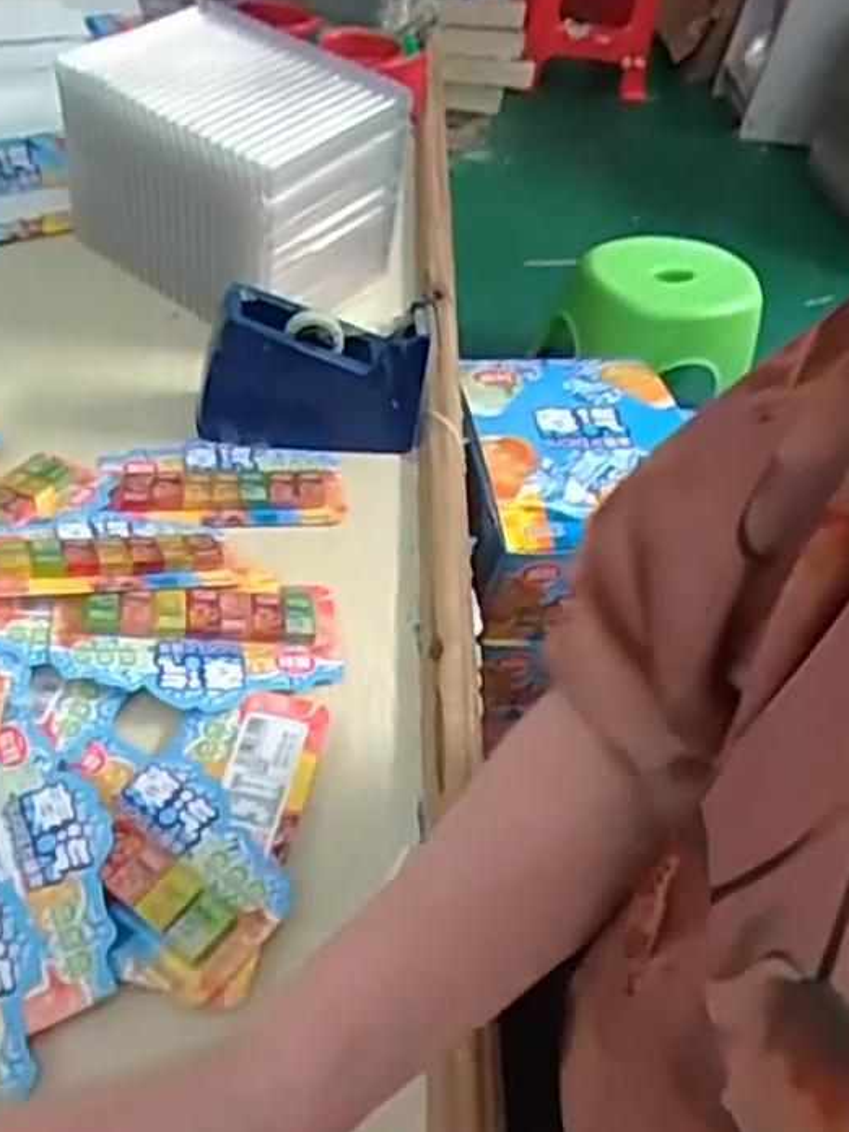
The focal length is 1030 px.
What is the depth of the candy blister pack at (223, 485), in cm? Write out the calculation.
Edge pixels: (100, 474), (346, 497)
Actual span ≈ 14.9 cm
Apparent span = √((346 - 100)² + (497 - 474)²) = 247 px
Distance from the camera = focal length × actual span / apparent span = 1030 × 14.9 / 247 = 62.1 cm
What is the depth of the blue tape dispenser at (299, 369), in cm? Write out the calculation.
Edge pixels: (207, 358), (424, 383)
Actual span ≈ 13.6 cm
Apparent span = √((424 - 207)² + (383 - 358)²) = 218 px
Distance from the camera = focal length × actual span / apparent span = 1030 × 13.6 / 218 = 64.3 cm
